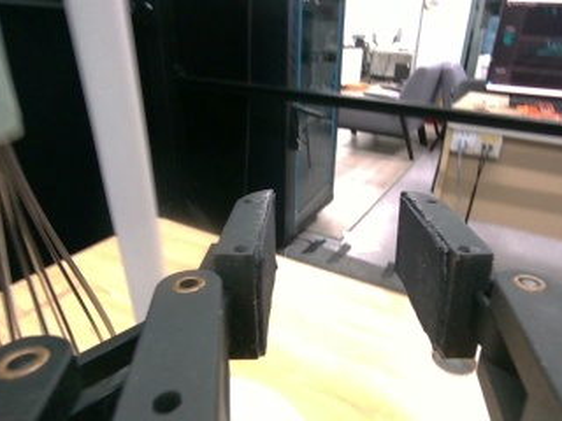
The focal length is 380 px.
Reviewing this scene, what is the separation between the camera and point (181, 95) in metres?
1.475

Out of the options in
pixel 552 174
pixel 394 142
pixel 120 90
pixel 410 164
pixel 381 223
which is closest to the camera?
pixel 120 90

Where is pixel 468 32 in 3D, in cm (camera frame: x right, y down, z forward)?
(203.9, -194.4, 396.7)

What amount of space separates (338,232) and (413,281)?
1.951m

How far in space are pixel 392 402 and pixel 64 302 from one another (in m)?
0.415

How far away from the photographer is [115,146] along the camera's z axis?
6.20 inches

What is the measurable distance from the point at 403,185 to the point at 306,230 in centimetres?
96.7

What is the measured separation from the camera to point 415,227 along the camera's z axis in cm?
9.0

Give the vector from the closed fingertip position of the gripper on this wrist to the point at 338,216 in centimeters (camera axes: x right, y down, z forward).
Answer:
(31.7, 2.7, 208.4)

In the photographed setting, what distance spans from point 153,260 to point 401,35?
5.008 meters

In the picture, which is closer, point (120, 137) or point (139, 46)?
point (120, 137)

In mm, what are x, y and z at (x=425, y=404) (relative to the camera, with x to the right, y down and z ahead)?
(140, 188, 355)

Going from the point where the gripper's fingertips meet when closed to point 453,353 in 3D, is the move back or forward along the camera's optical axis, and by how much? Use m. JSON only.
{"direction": "back", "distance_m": 0.034}

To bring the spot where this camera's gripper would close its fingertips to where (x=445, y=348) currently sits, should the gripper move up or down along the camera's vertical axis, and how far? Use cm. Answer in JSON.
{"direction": "down", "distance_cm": 2.1}

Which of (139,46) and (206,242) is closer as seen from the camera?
(206,242)

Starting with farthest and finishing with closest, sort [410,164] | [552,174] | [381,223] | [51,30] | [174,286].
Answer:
[410,164] > [381,223] > [552,174] > [51,30] > [174,286]

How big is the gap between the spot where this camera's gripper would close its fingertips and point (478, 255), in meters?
0.044

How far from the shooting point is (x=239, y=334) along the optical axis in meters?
0.079

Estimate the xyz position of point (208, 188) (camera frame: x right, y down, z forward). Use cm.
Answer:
(-30.3, -9.3, 164.7)

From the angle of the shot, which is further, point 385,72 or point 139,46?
point 385,72

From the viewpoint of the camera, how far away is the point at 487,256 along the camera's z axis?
7.1 cm

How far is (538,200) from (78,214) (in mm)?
1598

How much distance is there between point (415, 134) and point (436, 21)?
71.01 inches

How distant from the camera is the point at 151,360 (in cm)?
5.5

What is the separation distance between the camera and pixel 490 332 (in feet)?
0.227

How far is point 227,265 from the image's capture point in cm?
7.6

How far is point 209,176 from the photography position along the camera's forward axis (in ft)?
5.318
